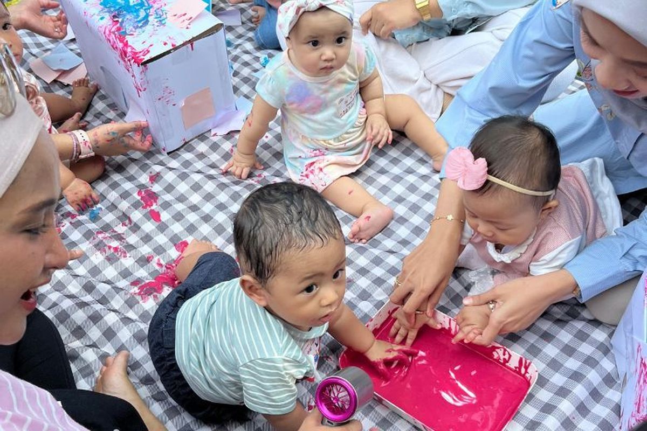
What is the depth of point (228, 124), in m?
1.759
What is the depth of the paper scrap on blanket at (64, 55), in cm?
194.2
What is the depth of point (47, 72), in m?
1.917
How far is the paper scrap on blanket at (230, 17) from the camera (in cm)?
211.3
